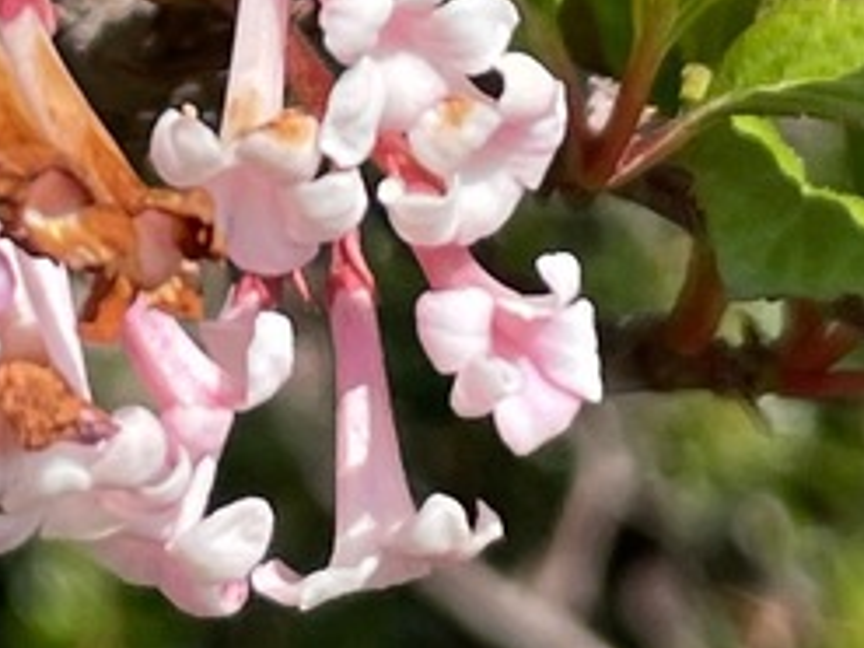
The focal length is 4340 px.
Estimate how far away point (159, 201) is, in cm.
15.9
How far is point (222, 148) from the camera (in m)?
0.159
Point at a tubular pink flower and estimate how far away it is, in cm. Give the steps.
Position in the image: (372, 471)
Edges: (355, 243), (383, 586)
Size in the image = √((383 − 355)² + (586 − 243)²) = 344 px
Actual size ≈ 1.4 cm
Distance from the camera = focal length × actual size / size in the image = 4340 × 1.4 / 344 = 17.7 cm
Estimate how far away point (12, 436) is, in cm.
15.8
